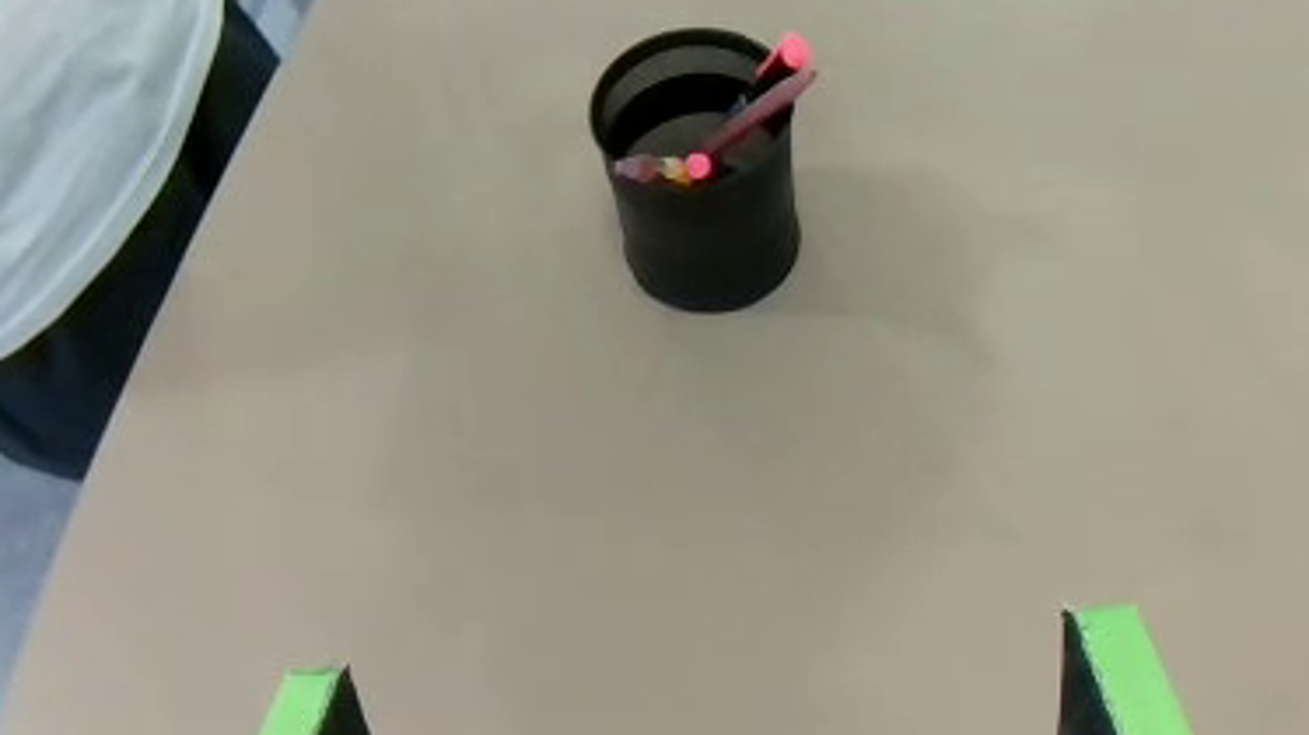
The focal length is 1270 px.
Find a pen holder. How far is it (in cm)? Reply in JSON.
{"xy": [708, 246], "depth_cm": 52.9}
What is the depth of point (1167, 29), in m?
0.63
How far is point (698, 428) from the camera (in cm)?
54.7
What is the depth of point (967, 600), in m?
0.50
